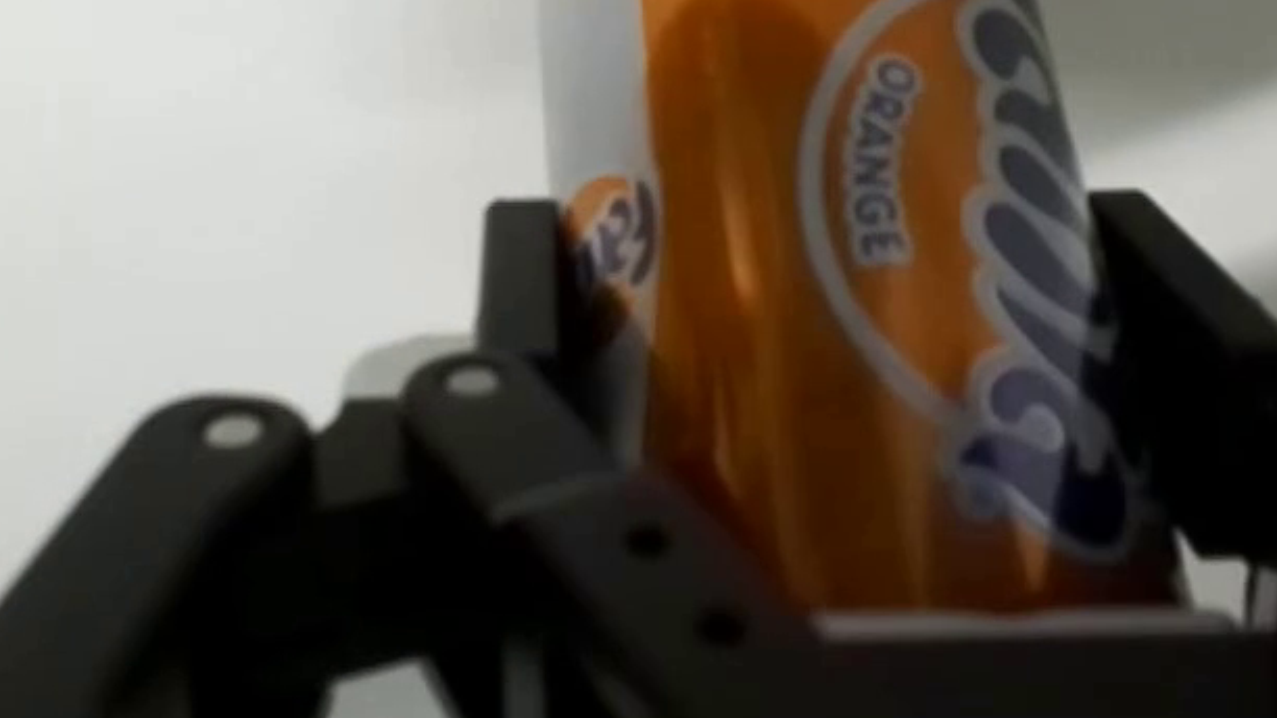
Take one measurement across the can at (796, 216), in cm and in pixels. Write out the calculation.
True size ≈ 4.8 cm
Opposite edges: (585, 264), (1074, 153)
Size in the image = √((1074 − 585)² + (264 − 153)²) = 501 px
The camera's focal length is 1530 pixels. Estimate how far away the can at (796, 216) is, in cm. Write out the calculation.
Depth = focal length × true size ÷ size in the image = 1530 × 4.8 ÷ 501 = 14.7 cm
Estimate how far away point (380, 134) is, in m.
0.23
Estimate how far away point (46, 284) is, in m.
0.26
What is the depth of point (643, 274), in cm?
13.8
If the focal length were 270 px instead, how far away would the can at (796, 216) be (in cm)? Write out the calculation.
Depth = focal length × true size ÷ size in the image = 270 × 4.8 ÷ 501 = 2.6 cm
